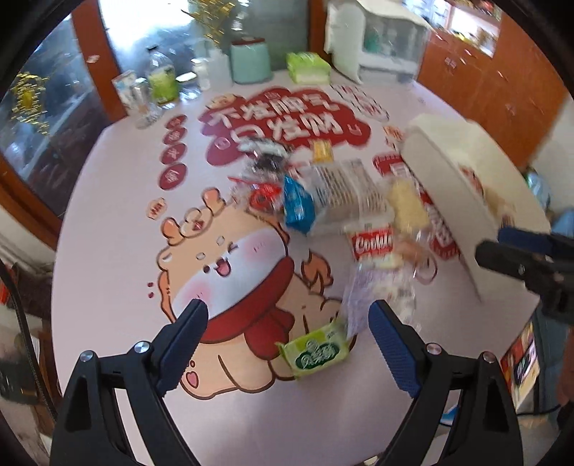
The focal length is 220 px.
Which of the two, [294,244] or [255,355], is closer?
[255,355]

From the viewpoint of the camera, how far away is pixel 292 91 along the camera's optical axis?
17.92 inches

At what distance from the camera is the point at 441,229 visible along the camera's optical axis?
27.3 centimetres

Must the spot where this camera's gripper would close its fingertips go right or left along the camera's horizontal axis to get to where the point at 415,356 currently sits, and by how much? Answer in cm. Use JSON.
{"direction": "right", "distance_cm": 4.8}

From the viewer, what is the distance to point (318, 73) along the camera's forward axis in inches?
17.97

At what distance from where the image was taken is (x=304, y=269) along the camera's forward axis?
251 millimetres

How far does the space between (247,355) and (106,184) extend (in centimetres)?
42.9

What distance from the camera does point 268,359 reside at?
20.5cm

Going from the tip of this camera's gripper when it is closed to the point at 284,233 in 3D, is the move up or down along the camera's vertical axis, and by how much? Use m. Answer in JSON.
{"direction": "up", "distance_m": 0.046}

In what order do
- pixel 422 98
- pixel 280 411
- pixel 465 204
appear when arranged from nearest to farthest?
1. pixel 280 411
2. pixel 465 204
3. pixel 422 98

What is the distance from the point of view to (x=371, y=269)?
0.736 ft

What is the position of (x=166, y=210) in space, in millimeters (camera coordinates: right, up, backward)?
(-178, 48, -293)

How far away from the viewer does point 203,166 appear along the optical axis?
0.33m

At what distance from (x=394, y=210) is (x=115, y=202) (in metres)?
0.45

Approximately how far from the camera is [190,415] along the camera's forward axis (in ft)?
0.56

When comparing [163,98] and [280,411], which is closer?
[280,411]

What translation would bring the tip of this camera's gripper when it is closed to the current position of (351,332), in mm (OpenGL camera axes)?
(64, -51, -62)

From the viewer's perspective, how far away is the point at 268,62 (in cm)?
45.3

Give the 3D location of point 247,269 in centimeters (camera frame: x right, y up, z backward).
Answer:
(-4.4, -3.0, -25.1)

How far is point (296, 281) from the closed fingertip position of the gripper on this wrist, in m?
0.12

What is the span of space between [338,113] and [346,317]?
40.6 cm

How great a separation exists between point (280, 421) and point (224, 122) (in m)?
0.50

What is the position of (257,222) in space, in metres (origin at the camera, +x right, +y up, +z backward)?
(-0.036, 0.027, -0.280)

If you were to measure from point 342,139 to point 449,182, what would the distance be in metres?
0.20

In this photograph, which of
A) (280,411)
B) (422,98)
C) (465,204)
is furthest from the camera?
(422,98)

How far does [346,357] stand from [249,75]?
648 millimetres

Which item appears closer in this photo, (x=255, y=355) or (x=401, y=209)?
(x=255, y=355)
